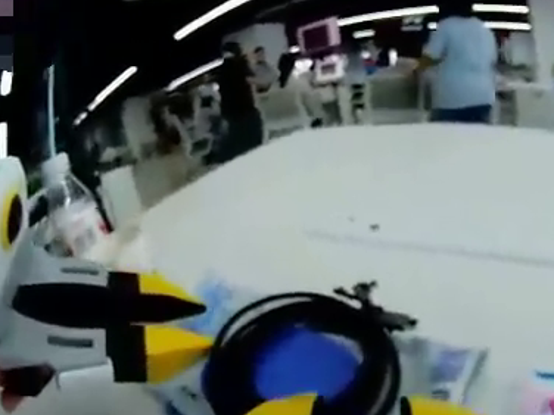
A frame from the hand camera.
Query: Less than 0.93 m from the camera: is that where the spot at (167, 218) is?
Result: Yes
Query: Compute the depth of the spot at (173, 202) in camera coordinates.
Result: ~0.619 m
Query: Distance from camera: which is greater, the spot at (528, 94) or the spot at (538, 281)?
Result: The spot at (528, 94)
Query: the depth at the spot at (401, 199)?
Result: ~0.349 m
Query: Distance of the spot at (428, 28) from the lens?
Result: ~2.434 m
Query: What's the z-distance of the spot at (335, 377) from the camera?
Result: ~0.139 m
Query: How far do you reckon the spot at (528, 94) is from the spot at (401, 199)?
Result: ~2.708 m
